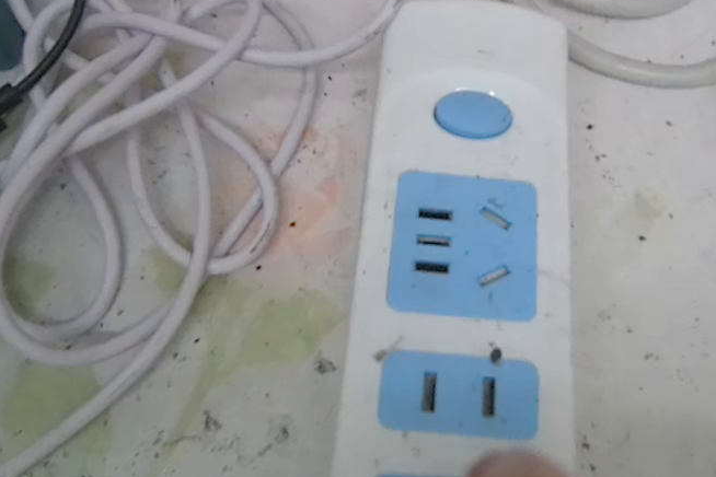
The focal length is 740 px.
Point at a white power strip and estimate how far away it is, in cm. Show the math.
Pixel: (458, 344)
Edges: (354, 285), (571, 311)
Size in pixels = sqrt((571 - 354)^2 + (311 - 285)^2) = 219 px
Real size: about 4.9 cm
Distance from the camera = focal length * real size / size in pixels = 740 * 4.9 / 219 = 16.6 cm
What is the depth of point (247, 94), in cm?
22.2
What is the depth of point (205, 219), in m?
0.19
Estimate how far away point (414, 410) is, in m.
0.15
